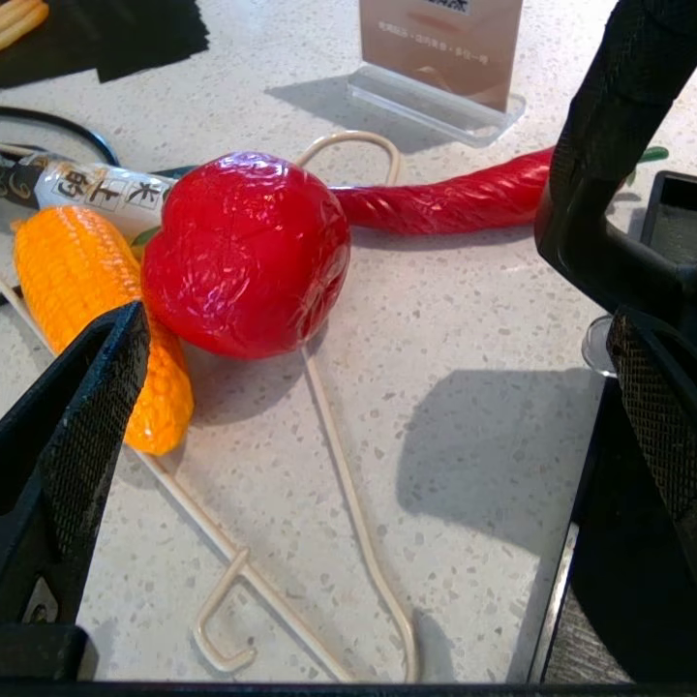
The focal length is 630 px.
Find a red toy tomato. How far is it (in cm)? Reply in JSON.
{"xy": [247, 253], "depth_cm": 21.0}
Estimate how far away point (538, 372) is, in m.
0.26
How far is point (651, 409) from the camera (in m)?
0.11
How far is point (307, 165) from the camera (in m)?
0.35
